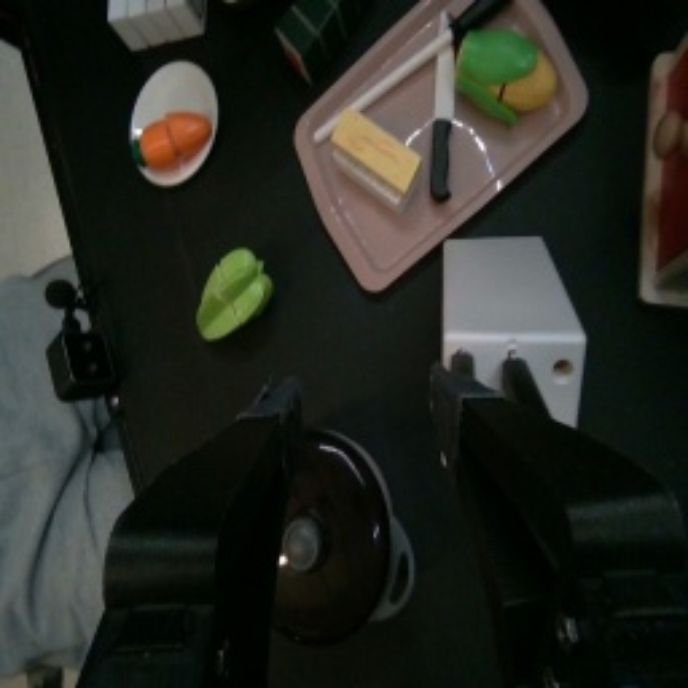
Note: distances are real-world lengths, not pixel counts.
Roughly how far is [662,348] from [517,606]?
31.1 centimetres

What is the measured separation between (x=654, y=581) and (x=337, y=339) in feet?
1.11

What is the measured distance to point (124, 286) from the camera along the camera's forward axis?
0.47 m

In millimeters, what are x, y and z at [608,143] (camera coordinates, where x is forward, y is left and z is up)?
(356, -226, 129)

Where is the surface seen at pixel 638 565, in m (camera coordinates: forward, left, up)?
(0.070, -0.050, -0.028)

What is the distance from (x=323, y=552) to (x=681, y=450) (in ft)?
0.90

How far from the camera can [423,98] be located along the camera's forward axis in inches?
15.61

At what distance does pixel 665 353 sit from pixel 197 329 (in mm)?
422

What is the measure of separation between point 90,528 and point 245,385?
273mm

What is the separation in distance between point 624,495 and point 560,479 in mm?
10

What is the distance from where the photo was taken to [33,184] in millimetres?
588

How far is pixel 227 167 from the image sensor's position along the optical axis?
0.46m

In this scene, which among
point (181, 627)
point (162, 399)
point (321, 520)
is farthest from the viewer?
point (162, 399)

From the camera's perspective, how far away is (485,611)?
34.8cm

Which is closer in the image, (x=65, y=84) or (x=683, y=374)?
(x=683, y=374)

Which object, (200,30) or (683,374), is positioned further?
(200,30)

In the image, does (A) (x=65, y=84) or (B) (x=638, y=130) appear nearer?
(B) (x=638, y=130)

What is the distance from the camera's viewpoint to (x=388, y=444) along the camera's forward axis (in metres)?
0.38

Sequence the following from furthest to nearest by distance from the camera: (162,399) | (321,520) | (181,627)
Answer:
(162,399) → (321,520) → (181,627)

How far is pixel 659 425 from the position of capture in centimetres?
32.0

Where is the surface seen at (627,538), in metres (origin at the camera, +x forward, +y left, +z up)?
(0.070, -0.048, -0.024)

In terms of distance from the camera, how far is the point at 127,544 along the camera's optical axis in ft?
0.24

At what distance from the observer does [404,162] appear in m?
0.37
